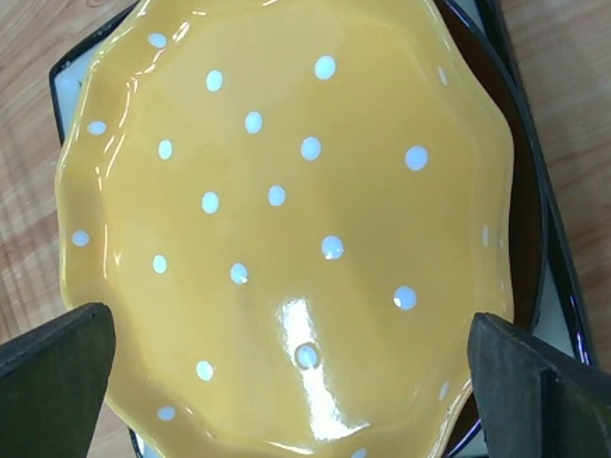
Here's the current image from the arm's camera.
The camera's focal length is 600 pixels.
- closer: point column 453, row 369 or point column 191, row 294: Point column 453, row 369
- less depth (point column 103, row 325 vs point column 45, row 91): Point column 103, row 325
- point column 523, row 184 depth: 16.7 cm
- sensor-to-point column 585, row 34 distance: 19.6 cm
